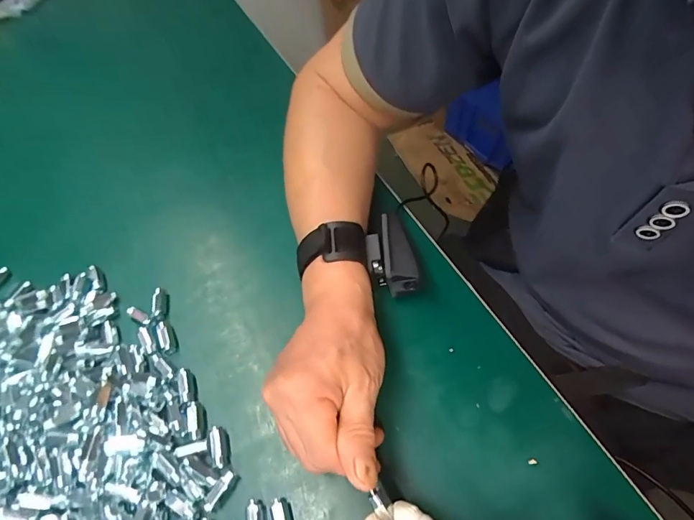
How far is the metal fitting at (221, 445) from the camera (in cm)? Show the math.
Edges: (217, 426), (221, 469)
True size ≈ 3.2 cm
Apparent size = √((221 - 217)² + (469 - 426)²) = 43 px
Focal length ≈ 410 px
Distance = focal length · true size / apparent size = 410 · 3.2 / 43 = 30.5 cm
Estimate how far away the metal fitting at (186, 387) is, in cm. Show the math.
Edges: (184, 368), (189, 402)
True size ≈ 2.8 cm
Apparent size = √((189 - 184)² + (402 - 368)²) = 34 px
Distance = focal length · true size / apparent size = 410 · 2.8 / 34 = 33.8 cm
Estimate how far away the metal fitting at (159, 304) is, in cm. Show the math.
Edges: (160, 287), (160, 317)
True size ≈ 2.7 cm
Apparent size = 317 - 287 = 30 px
Distance = focal length · true size / apparent size = 410 · 2.7 / 30 = 36.9 cm
